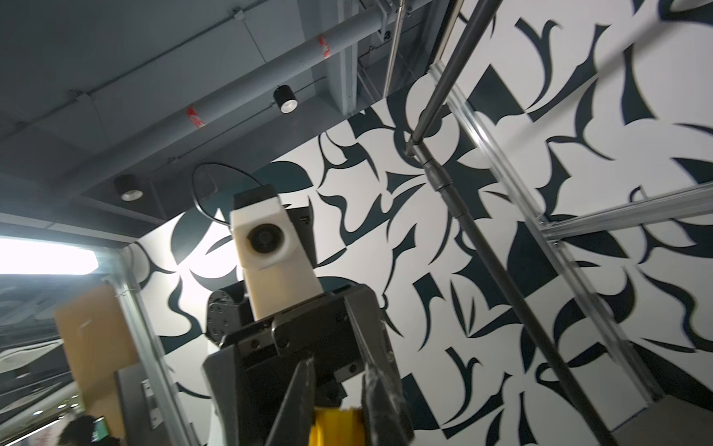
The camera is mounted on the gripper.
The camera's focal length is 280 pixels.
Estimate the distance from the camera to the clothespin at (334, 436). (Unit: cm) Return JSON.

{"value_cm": 6.6}

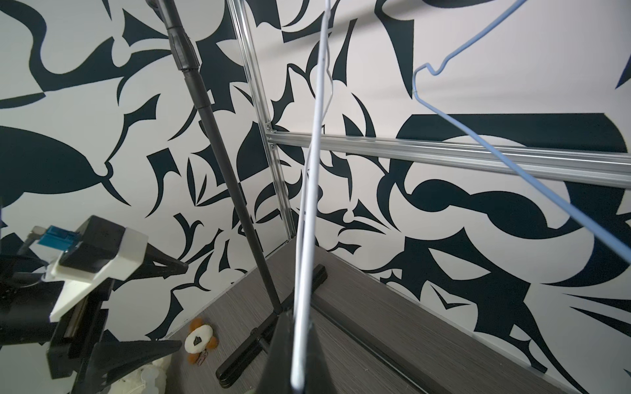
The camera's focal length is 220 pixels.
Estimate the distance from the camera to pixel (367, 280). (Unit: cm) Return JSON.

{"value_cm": 68.0}

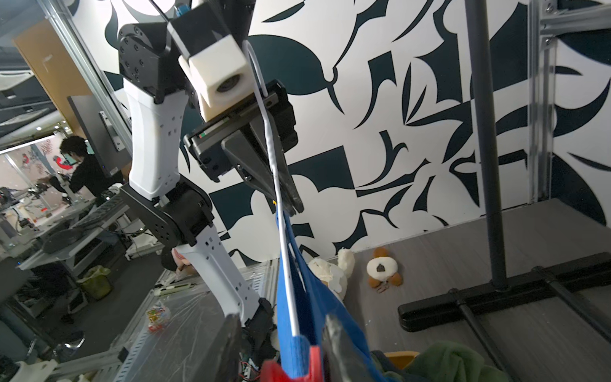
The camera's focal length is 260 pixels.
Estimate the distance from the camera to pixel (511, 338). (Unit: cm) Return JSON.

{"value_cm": 47.7}

